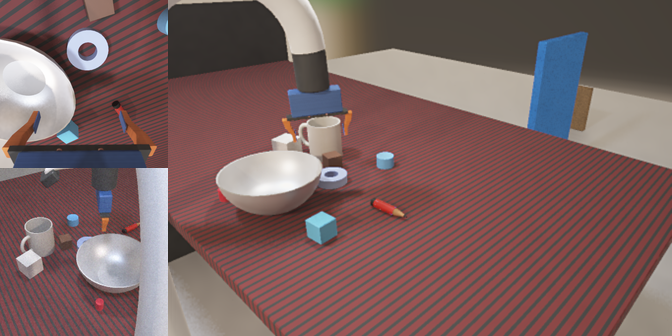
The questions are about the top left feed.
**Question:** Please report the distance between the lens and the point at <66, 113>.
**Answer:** 25.5 centimetres.

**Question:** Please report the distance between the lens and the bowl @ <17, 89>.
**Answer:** 28.1 centimetres.

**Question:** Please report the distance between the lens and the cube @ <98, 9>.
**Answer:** 18.1 centimetres.

